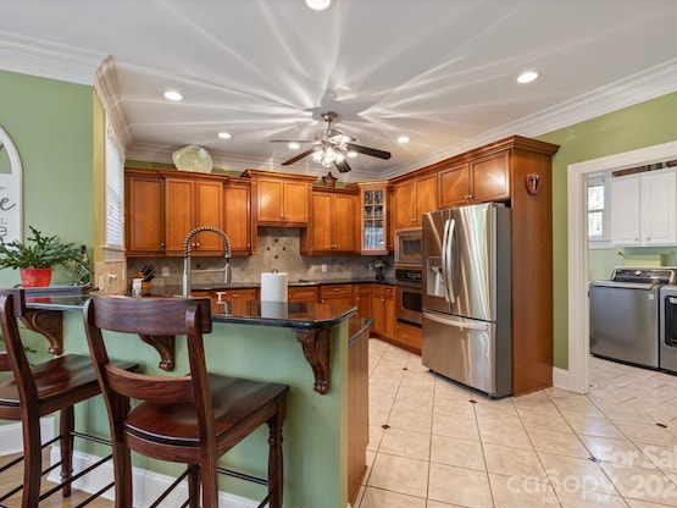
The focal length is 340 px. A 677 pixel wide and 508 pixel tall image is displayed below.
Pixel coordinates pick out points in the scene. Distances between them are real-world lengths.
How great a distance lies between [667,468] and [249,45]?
3.72 meters

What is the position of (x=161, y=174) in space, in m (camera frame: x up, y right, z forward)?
(0.97, -2.16, 4.06)

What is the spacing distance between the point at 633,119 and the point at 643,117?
0.06 meters

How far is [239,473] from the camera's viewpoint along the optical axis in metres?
1.49

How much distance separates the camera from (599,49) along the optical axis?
2341 mm

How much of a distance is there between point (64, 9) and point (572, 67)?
3370 mm

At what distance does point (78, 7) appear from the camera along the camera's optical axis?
1.87 metres

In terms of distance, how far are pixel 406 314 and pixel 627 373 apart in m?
2.43

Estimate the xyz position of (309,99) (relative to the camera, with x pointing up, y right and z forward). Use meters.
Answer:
(1.38, -0.27, 3.01)

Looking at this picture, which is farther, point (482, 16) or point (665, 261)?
point (665, 261)

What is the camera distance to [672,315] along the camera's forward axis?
12.0 feet

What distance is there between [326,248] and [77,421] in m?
3.69

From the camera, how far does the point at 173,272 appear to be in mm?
4397

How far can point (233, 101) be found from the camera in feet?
9.96

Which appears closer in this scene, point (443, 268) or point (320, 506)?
point (320, 506)

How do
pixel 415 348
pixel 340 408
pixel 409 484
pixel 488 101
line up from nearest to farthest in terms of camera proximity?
pixel 340 408, pixel 409 484, pixel 488 101, pixel 415 348

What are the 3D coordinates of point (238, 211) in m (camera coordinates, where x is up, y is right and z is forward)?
(0.57, -1.36, 4.52)

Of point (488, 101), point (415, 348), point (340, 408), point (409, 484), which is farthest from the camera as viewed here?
point (415, 348)

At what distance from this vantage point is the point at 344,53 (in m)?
2.31

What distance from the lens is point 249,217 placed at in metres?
4.59

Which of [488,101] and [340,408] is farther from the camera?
[488,101]

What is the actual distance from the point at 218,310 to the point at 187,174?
3.28 m

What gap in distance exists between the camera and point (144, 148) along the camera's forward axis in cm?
419
